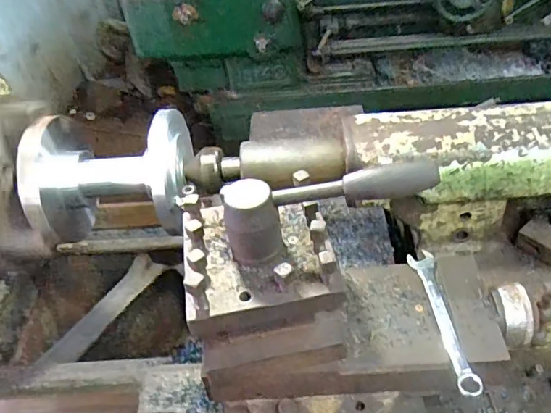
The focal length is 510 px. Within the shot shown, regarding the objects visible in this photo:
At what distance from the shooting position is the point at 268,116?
997mm

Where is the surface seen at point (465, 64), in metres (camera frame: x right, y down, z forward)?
(0.848, -0.635, 2.237)

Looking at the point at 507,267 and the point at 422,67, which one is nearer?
the point at 507,267

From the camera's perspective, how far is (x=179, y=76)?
81.40 inches

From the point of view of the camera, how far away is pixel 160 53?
6.332ft

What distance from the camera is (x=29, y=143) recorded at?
24.06 inches

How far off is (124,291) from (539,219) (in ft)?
2.318

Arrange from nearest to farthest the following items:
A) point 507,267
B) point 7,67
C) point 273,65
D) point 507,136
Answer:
point 507,136 → point 507,267 → point 273,65 → point 7,67

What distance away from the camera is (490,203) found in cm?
64.9

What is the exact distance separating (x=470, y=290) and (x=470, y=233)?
0.521ft

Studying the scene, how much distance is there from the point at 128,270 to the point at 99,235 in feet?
0.278

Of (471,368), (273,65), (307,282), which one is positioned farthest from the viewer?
(273,65)

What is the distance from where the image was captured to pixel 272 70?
2.031 meters

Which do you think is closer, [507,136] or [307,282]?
[307,282]

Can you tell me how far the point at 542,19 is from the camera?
2.149 meters

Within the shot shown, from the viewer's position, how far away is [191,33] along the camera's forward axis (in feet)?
6.155

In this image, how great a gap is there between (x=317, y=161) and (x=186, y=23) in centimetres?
140.7

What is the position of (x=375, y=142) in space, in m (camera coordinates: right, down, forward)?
(0.119, -0.077, 0.603)

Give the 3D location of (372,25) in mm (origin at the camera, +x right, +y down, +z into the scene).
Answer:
(386, -722, 2016)

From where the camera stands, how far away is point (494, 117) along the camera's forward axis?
610mm

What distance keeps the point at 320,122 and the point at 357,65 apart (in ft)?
3.971

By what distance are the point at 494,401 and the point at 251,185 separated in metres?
0.393

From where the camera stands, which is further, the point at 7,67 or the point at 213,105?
the point at 7,67
